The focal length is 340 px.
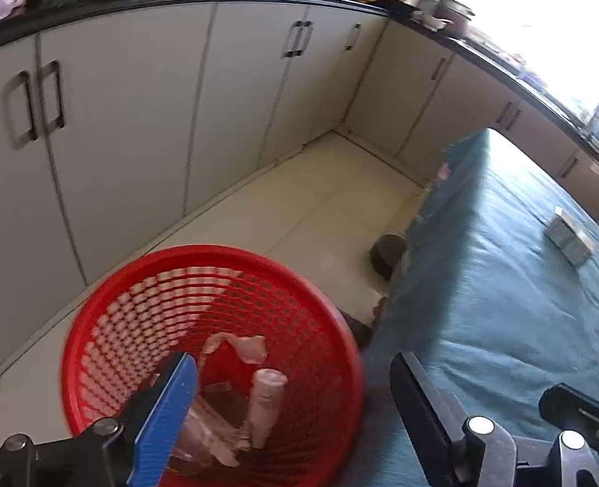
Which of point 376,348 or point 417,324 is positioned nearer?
point 417,324

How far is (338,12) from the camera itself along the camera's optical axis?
99.5 centimetres

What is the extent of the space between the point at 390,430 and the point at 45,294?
0.826 m

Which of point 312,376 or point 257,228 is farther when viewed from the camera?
point 257,228

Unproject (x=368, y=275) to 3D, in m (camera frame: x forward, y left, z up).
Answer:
(1.216, -0.252, -0.114)

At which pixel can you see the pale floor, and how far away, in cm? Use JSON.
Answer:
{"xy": [296, 198], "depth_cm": 136.8}

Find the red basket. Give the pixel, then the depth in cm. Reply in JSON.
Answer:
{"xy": [324, 320], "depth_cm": 26.3}

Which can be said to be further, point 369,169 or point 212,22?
point 369,169

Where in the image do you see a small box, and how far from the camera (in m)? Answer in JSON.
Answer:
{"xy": [570, 237], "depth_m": 0.338}

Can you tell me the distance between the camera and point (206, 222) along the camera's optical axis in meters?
1.142

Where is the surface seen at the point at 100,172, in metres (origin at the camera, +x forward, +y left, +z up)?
(0.629, 0.423, 0.159)

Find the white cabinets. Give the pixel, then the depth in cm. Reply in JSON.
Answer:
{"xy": [119, 132], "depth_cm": 61.1}

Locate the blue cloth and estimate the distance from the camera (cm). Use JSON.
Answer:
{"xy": [490, 298], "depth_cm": 23.3}

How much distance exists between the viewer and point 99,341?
0.210 meters

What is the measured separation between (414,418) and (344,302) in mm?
1037

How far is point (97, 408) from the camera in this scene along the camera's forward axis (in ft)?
0.599

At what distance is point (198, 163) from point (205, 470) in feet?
2.778

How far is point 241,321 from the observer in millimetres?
311

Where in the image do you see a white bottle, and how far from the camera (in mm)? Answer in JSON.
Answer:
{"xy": [266, 406], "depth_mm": 296}

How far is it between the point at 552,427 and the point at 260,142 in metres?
1.182

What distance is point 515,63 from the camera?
151.1 centimetres

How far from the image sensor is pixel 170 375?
9.3cm

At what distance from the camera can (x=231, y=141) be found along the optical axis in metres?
1.028
